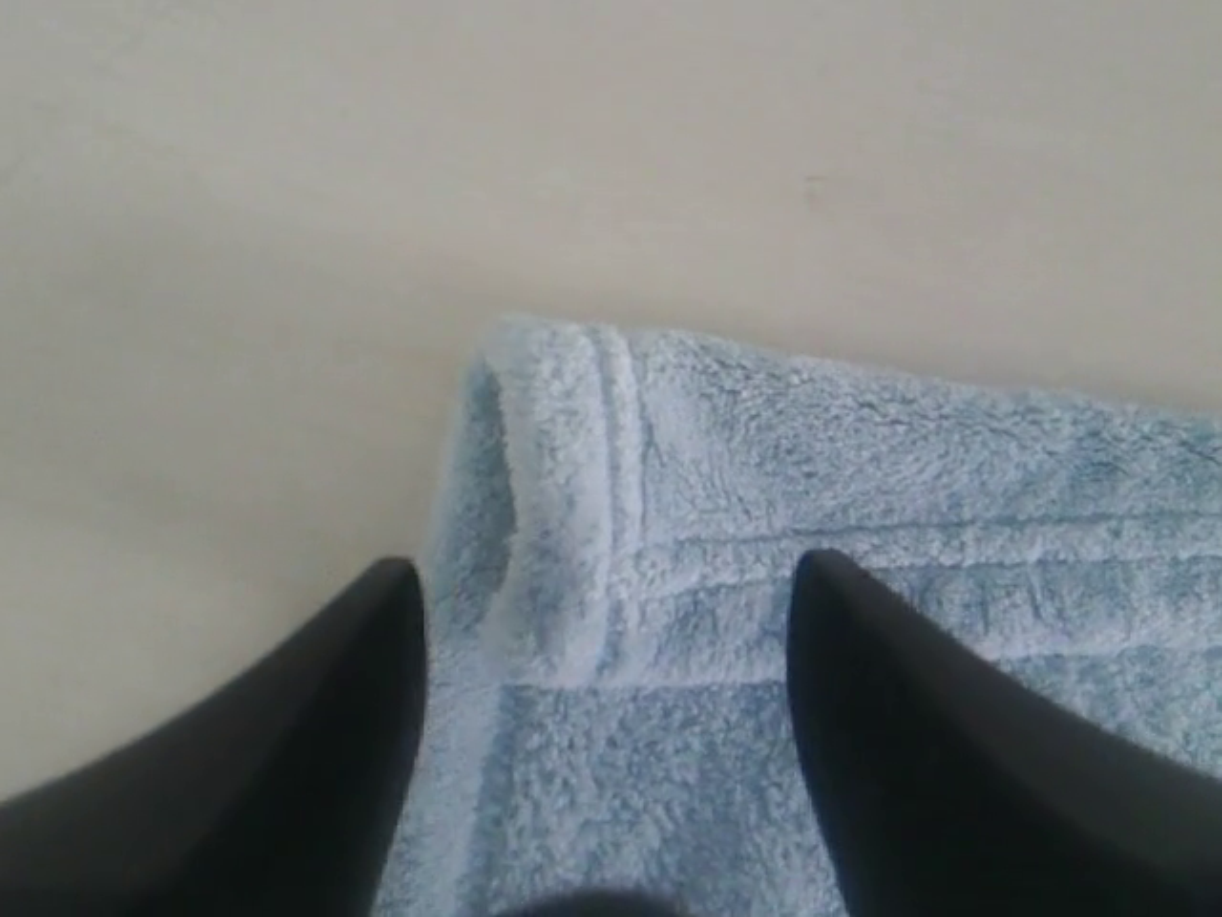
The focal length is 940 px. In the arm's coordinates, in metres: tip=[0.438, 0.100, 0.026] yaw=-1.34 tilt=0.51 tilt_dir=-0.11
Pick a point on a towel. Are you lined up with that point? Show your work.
Towel: pixel (642, 478)
Spot straight below the gripper: (580, 637)
Error right in the image ≈ 0.010 m
Error up in the image ≈ 0.026 m
Image right, in the arm's axes = (cos(yaw), sin(yaw)) = (cos(-1.34), sin(-1.34)) = (0.229, -0.973)
Image up, in the arm's axes = (-sin(yaw), cos(yaw)) = (0.973, 0.229)
Move = error right * image right + error up * image up = 0.010 * (0.229, -0.973) + 0.026 * (0.973, 0.229) = (0.028, -0.004) m
Target = tip + move = (0.438, 0.100) + (0.028, -0.004) = (0.466, 0.096) m
Distance to move = sqrt(0.028^2 + (-0.004)^2) = 0.028 m
Lined up (within 0.02 m)? 0.028 >= 0.02, so no
